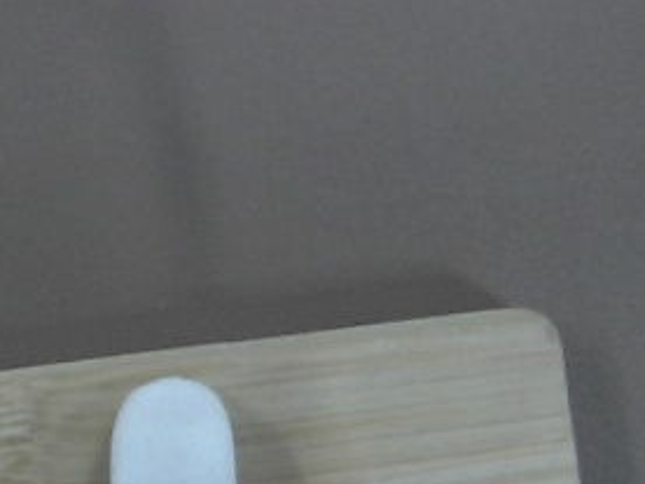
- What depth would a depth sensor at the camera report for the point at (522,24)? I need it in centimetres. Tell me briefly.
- Its depth is about 18.5 cm.
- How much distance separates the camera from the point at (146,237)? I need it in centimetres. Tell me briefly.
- About 17.5 cm.
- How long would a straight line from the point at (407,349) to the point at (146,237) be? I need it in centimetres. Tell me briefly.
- My estimate is 4.5 cm.
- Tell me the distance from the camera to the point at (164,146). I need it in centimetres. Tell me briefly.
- 17.6 cm from the camera.
